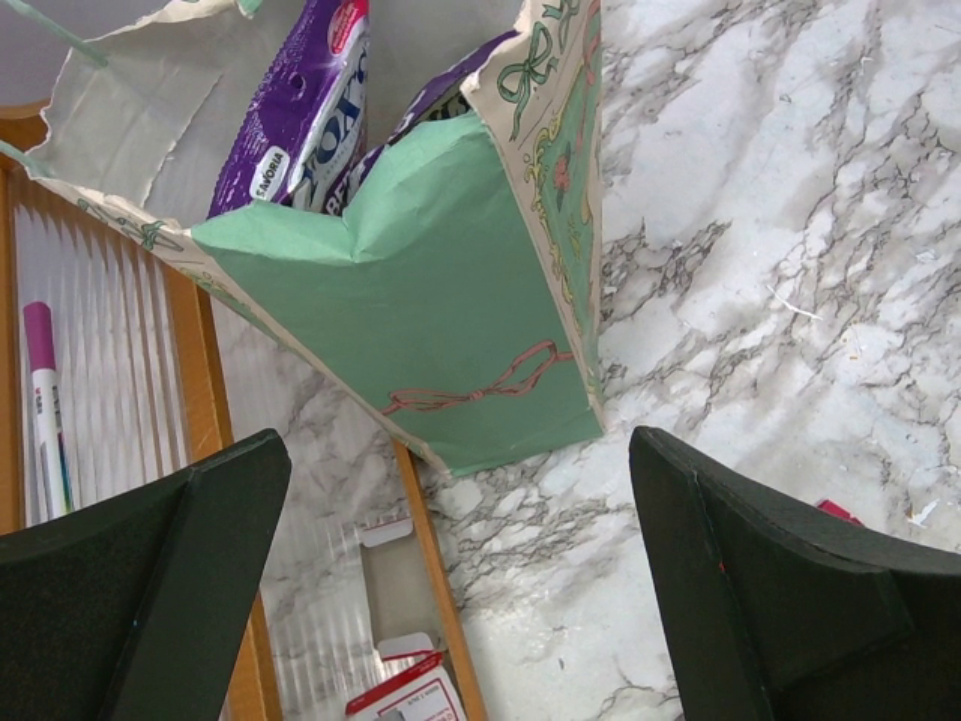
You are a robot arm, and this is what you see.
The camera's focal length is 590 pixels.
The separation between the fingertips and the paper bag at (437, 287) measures 73 mm.
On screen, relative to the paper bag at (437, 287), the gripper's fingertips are lower.
